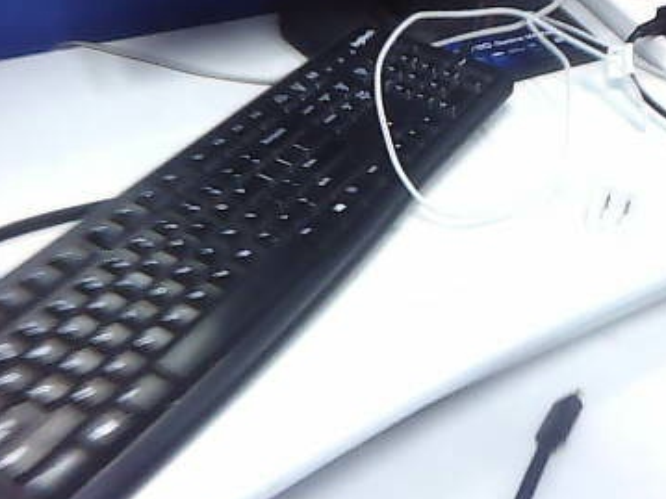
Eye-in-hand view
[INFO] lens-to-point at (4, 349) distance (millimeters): 453
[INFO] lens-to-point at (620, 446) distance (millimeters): 482
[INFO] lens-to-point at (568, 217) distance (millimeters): 551
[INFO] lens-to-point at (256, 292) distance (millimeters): 476
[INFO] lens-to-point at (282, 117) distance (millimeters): 579
